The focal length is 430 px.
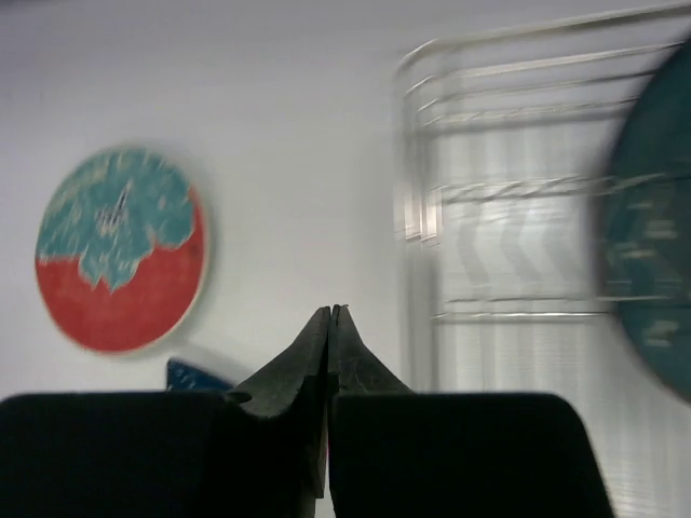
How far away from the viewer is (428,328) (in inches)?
14.83

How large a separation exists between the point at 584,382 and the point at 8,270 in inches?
24.49

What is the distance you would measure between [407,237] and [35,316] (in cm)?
43.2

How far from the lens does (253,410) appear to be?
0.216 feet

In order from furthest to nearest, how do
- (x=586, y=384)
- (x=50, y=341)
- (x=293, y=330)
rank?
(x=50, y=341) > (x=293, y=330) > (x=586, y=384)

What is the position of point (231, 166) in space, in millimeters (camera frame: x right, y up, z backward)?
(-121, 100, -445)

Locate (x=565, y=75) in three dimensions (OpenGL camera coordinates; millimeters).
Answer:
(192, 165, -372)

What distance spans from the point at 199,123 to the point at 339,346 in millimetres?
427

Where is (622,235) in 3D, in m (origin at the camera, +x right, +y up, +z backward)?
(0.221, 0.021, -0.340)

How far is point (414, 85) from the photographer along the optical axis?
0.407m

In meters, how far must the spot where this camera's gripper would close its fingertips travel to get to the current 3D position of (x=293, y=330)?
0.267

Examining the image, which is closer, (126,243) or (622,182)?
(622,182)

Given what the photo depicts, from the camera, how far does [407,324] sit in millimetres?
382

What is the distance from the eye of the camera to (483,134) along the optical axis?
15.09 inches

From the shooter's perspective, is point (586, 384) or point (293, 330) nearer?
point (586, 384)

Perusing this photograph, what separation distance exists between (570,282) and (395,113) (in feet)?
0.715

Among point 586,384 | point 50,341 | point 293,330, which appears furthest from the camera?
point 50,341

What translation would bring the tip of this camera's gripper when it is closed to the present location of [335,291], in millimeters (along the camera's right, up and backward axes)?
(-6, -9, -253)

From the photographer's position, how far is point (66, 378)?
46.4cm

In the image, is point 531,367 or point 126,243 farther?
point 126,243

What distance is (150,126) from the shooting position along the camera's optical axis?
1.564 ft

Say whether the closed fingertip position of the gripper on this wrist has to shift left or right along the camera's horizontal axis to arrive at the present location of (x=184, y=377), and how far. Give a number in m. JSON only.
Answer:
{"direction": "left", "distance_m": 0.148}

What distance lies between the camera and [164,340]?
440 millimetres

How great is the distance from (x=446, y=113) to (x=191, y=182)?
0.271 meters

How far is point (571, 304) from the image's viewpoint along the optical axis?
35.0cm

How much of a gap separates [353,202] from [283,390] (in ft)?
1.113

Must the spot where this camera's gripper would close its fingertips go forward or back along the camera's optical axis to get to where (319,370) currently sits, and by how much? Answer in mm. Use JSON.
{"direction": "back", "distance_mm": 58}
